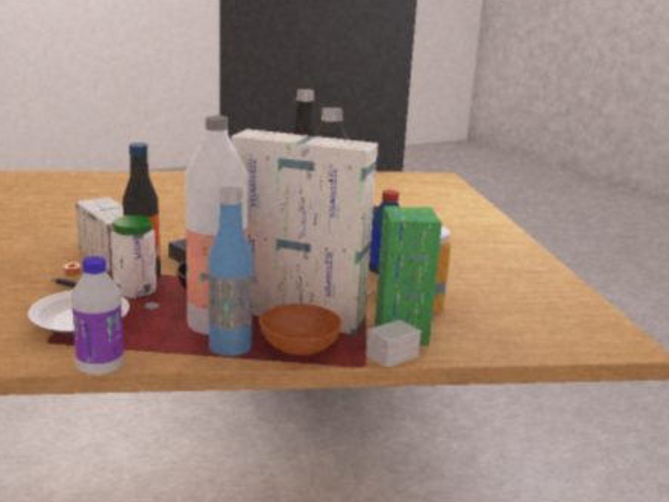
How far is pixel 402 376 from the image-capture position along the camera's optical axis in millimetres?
1040

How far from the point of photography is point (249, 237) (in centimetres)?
112.0

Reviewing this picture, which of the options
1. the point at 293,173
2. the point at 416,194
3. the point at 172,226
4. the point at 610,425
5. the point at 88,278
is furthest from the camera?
the point at 610,425

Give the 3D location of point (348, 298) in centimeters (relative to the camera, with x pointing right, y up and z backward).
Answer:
(1.9, -6.9, -110.3)

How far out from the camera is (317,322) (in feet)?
3.636

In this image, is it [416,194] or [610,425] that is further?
[610,425]

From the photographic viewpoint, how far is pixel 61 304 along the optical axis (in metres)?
1.136

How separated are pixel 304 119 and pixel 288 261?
1.184 feet

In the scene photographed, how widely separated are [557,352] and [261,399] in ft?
4.040

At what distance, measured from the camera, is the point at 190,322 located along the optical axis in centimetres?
110.6

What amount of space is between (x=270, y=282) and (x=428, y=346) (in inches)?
9.87

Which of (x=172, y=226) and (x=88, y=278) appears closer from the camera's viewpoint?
(x=88, y=278)

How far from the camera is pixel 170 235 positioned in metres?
1.487

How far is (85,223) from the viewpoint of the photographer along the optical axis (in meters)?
1.338

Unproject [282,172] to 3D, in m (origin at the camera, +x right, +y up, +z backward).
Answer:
(-0.074, 0.113, -1.070)

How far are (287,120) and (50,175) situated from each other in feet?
2.554

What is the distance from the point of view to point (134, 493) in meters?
1.758
